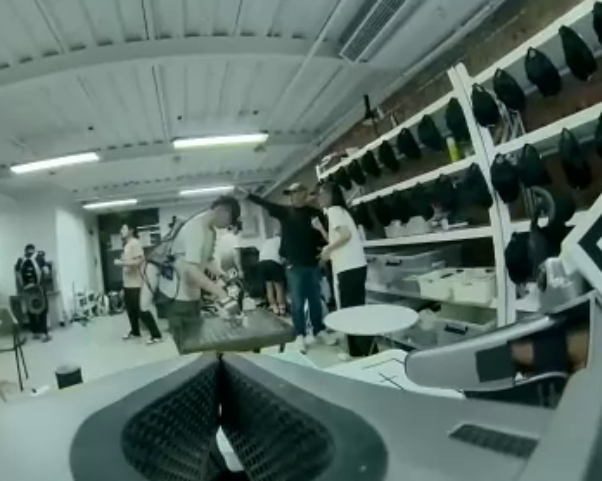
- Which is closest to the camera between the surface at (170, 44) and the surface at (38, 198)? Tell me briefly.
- The surface at (170, 44) is closer.
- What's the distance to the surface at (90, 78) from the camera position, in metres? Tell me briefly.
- Close to 1.76 metres.
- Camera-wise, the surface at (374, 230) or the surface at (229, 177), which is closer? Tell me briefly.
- It's the surface at (374, 230).
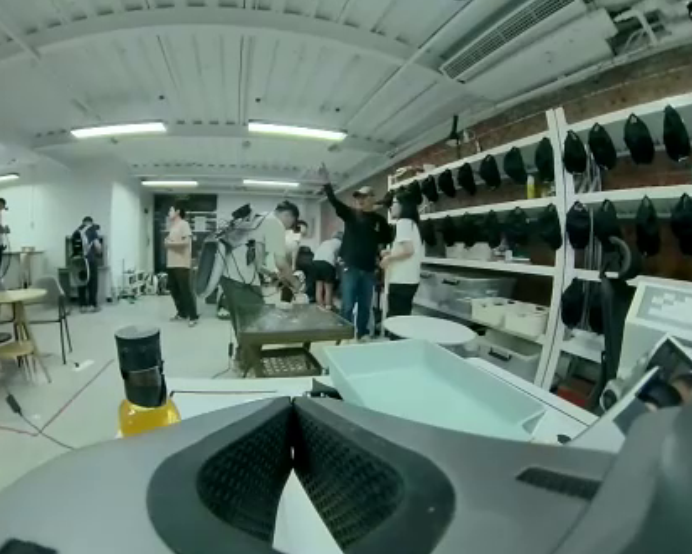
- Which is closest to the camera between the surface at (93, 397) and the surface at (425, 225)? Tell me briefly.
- The surface at (93, 397) is closer.
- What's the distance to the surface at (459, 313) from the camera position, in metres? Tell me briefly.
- Close to 2.23 metres.
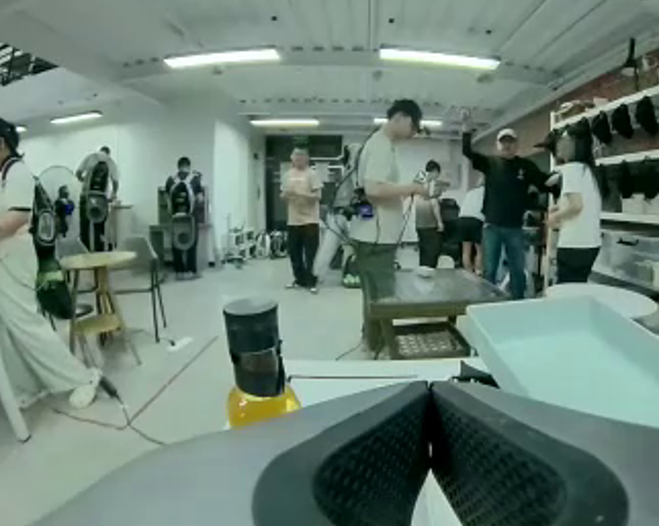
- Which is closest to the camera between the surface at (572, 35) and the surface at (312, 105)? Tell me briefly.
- The surface at (572, 35) is closer.
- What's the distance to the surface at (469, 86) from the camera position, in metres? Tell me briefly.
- Close to 4.11 metres.
